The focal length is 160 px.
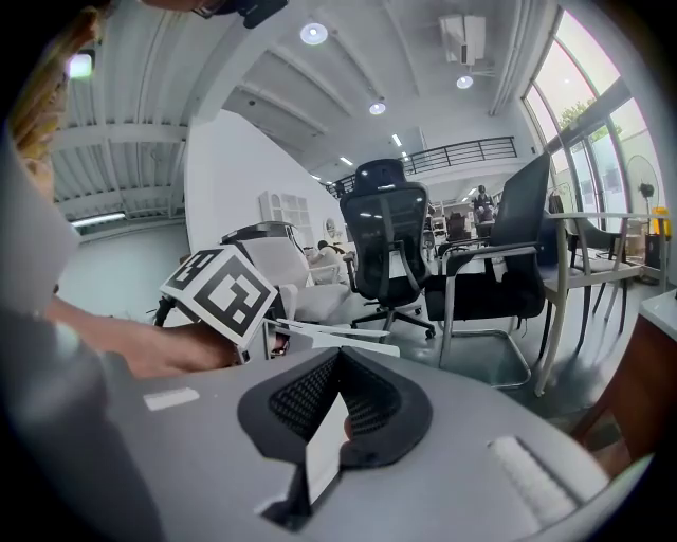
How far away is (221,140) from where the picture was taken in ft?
5.664

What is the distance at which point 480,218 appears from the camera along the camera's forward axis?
2.880m

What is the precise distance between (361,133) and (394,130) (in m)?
1.160

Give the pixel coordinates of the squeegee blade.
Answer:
(339,336)

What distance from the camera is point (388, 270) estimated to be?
87.4 cm

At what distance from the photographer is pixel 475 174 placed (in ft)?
10.866

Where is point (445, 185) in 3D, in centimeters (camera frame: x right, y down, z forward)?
(326.2, -256.3, 406.7)

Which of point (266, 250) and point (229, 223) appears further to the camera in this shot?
point (229, 223)

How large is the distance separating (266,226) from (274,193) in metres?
1.715

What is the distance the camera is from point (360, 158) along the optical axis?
226.72 inches

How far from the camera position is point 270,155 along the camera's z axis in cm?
262.9

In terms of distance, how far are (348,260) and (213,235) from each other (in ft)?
3.947

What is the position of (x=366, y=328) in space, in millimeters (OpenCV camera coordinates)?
(218, 490, 1253)

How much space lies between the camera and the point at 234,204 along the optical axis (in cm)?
202.8

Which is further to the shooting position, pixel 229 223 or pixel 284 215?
pixel 284 215

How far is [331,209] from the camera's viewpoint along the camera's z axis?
170.93 inches

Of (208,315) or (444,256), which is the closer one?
(208,315)

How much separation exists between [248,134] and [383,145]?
194.64 inches
